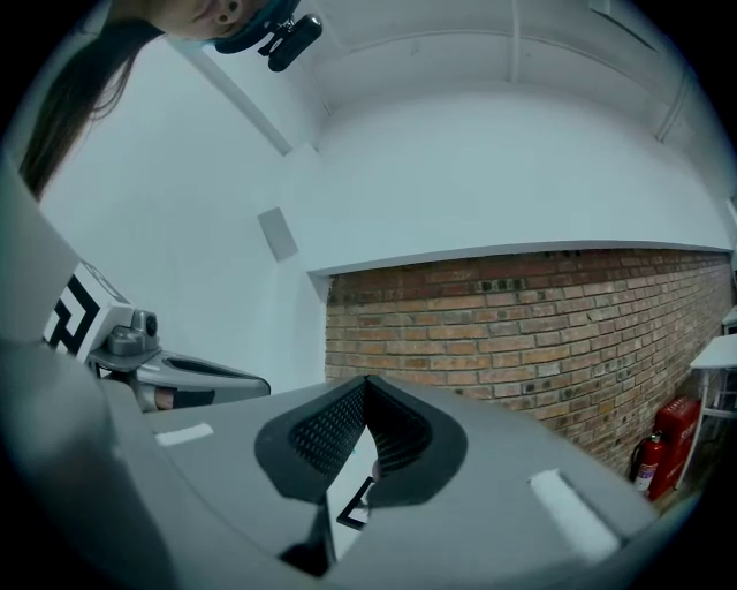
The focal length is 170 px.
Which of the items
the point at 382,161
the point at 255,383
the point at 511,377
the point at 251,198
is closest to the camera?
the point at 255,383

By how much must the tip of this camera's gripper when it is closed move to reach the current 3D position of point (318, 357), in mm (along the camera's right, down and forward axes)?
(-216, 253, 641)

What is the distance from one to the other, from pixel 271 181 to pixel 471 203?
944mm

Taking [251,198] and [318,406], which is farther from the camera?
[251,198]

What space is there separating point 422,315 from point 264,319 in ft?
2.185

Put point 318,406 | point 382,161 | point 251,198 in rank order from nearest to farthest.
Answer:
point 318,406
point 251,198
point 382,161

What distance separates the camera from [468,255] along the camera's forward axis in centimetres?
58.7

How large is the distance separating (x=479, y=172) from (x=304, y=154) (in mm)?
879

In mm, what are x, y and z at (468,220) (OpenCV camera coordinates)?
(371, -259, 553)

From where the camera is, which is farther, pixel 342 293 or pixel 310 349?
pixel 342 293

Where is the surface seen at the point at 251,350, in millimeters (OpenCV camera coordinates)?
(-463, 240, 598)

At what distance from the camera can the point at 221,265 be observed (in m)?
0.530

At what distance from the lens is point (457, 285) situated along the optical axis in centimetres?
65.5

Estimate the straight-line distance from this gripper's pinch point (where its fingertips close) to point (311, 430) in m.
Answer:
0.054

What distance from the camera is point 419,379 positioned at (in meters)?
0.616

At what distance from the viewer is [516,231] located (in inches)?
18.97

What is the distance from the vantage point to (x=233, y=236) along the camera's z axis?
22.57 inches

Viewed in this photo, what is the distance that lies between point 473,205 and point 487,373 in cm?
63.8

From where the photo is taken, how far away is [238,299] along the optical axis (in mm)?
582

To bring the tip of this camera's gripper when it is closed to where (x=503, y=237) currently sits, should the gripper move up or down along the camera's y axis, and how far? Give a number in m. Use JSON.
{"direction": "up", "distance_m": 0.239}

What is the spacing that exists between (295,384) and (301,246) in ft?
1.914

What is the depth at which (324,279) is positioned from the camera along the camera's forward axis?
2.800ft

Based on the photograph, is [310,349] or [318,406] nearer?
[318,406]

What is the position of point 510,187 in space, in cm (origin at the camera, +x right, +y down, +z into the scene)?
(58.7, -42.4, 51.7)

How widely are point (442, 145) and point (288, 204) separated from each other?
2.632 feet

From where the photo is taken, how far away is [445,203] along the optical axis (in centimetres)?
59.8

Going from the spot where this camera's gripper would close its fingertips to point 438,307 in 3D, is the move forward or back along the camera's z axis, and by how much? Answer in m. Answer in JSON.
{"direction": "forward", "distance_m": 0.558}
